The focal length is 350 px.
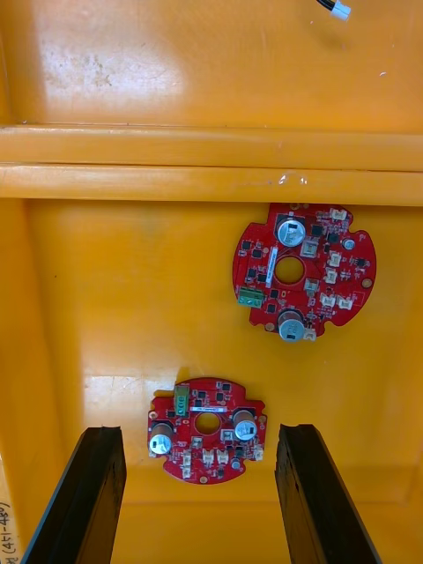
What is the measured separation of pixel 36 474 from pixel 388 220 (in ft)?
0.976

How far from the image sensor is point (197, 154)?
0.495 feet

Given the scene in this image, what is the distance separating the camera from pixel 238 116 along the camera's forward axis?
0.205 metres

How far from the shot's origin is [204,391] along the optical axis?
0.264 metres

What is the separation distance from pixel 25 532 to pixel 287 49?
34.5 cm

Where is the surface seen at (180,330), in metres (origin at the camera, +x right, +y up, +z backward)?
(-0.016, -0.041, -0.250)

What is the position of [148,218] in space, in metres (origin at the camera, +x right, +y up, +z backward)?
(-0.035, 0.036, -0.225)

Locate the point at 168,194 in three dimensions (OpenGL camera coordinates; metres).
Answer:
(-0.015, 0.036, -0.156)

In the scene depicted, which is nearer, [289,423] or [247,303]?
[247,303]

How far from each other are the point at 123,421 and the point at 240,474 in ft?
0.342

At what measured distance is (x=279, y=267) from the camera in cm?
23.1

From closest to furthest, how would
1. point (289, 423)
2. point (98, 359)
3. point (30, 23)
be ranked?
1. point (30, 23)
2. point (98, 359)
3. point (289, 423)

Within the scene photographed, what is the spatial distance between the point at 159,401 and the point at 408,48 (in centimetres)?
28.2

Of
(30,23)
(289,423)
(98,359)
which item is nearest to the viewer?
(30,23)

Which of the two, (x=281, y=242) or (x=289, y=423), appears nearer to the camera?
(x=281, y=242)

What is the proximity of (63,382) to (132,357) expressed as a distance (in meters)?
0.060

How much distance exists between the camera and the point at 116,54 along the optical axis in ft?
0.640

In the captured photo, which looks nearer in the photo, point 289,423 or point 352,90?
point 352,90

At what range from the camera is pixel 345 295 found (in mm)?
226

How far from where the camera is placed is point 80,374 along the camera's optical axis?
0.861 ft

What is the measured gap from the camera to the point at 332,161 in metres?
0.152

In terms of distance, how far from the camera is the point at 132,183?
0.154m

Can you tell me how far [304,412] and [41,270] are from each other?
22.5cm
